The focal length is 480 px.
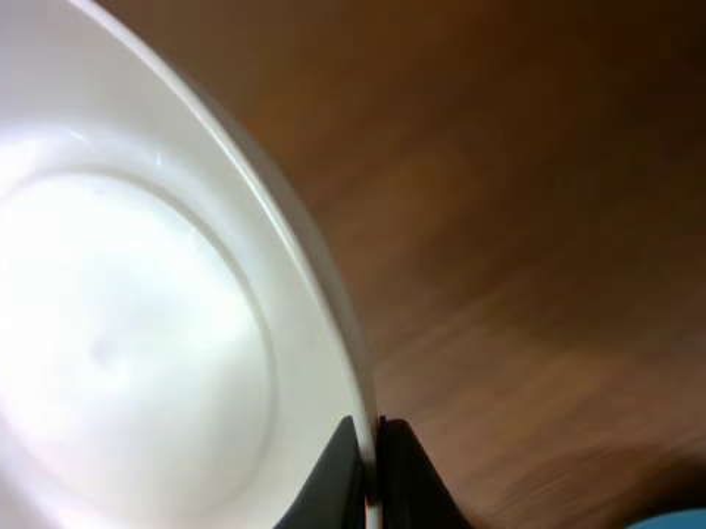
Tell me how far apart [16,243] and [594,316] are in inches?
11.04

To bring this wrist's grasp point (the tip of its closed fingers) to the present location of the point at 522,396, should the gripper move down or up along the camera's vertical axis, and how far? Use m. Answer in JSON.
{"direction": "down", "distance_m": 0.046}

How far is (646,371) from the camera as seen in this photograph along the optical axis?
0.863 ft

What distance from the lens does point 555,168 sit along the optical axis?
0.297 metres

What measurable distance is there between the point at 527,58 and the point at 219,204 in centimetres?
27.1

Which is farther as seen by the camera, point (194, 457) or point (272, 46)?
point (272, 46)

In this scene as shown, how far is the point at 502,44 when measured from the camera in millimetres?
321

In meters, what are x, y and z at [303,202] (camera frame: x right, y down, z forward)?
(-0.036, -0.047, 0.363)

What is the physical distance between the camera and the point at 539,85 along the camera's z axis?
0.308 metres

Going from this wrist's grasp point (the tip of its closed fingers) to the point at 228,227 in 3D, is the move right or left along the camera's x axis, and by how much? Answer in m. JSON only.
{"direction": "left", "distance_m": 0.039}

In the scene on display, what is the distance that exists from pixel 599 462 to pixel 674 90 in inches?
8.97

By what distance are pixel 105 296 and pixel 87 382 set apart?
32 millimetres

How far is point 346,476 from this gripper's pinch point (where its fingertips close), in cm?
2.8

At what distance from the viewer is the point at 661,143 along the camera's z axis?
0.903 ft

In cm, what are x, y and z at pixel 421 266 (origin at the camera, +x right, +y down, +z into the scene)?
(4.7, 0.1, 32.2)

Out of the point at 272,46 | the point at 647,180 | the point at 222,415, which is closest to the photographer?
the point at 222,415

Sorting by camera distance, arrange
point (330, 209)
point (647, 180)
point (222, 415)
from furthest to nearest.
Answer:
point (330, 209), point (647, 180), point (222, 415)

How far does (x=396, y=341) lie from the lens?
32.2 centimetres

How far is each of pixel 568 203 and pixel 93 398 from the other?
0.269 m

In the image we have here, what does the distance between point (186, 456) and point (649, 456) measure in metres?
0.248

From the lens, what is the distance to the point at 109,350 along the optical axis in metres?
0.152

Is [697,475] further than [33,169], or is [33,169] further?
[697,475]

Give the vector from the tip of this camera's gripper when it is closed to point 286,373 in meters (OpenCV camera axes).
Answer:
(-0.025, -0.003, 0.043)

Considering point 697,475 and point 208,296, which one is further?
point 697,475

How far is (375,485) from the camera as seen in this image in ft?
0.256

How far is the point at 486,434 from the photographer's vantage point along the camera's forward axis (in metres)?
0.292

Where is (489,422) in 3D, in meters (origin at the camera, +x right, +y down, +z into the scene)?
(0.085, 0.099, 0.292)
